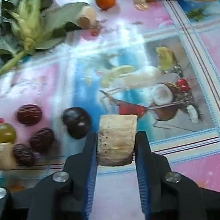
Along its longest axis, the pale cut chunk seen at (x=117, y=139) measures 0.029 meters.
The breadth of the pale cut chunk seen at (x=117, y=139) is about 0.019 meters.
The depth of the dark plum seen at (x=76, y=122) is 0.158 meters.
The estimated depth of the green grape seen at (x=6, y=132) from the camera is 0.173 meters.
